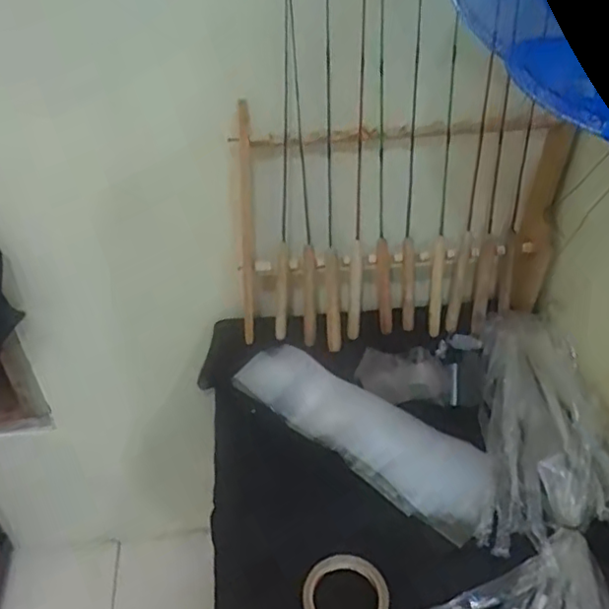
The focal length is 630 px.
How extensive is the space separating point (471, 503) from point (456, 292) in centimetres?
35.3

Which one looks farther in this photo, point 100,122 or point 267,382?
point 267,382

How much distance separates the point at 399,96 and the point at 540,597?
0.63 metres

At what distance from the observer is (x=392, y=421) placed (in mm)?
876

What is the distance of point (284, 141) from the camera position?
2.835 feet

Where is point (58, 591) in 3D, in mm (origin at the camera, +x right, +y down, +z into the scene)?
(-540, 631, 1392)

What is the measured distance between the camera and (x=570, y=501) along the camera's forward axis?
0.78 metres

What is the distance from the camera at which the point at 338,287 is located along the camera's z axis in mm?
997

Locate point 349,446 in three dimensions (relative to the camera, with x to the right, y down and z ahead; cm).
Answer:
(6.1, 19.4, 86.3)

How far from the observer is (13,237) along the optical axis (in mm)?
947

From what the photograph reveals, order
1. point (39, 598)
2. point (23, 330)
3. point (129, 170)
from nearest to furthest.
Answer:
point (129, 170) → point (23, 330) → point (39, 598)

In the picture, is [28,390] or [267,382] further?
[28,390]

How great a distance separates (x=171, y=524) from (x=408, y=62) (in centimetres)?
113.4

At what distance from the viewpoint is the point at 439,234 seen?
38.38 inches

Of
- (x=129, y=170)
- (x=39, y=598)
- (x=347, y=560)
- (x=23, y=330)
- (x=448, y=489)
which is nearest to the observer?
(x=347, y=560)

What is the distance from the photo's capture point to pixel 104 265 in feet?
3.46

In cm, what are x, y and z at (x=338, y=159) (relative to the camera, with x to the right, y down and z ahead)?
(4.7, -20.2, 88.2)

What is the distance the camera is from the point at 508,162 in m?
0.91

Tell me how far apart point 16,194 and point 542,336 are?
2.501ft

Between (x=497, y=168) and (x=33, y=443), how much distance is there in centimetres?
103.2

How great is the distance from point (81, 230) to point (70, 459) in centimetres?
60.9

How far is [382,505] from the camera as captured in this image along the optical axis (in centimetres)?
79.0

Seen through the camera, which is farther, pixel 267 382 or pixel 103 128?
pixel 267 382
